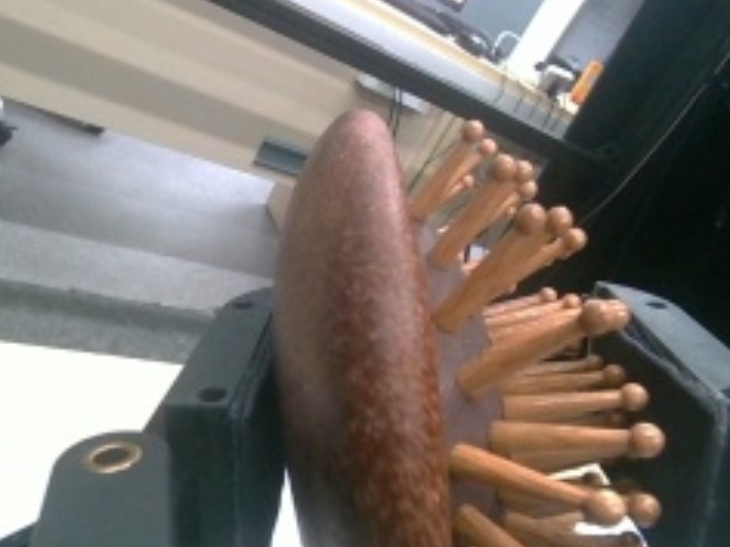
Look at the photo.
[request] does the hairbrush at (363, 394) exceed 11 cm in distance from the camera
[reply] No
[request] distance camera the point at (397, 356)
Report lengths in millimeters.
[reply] Close to 75 mm.
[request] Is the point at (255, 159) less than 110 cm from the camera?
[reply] No
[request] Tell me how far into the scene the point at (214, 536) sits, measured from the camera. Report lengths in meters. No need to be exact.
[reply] That's 0.08 m.
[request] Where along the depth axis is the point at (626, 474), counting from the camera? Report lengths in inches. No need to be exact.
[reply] Depth: 4 in.
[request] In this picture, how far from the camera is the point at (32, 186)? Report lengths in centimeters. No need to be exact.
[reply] Its depth is about 157 cm.
